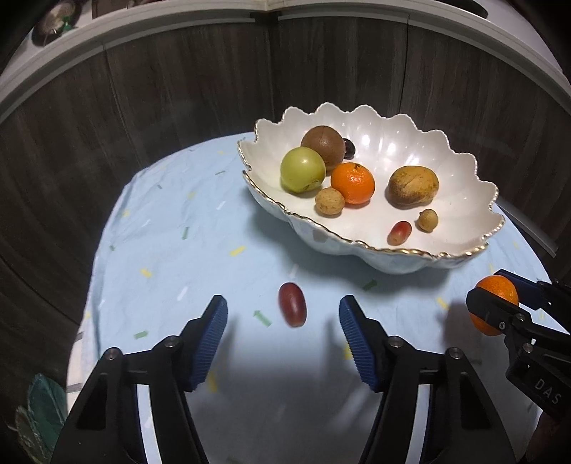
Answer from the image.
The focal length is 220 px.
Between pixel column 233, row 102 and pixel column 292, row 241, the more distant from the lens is pixel column 233, row 102.
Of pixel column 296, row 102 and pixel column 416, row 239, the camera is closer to pixel column 416, row 239.
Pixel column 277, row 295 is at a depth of 0.165 metres.
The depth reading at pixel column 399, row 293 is 0.160 metres.
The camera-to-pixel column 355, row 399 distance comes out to 0.110 metres.
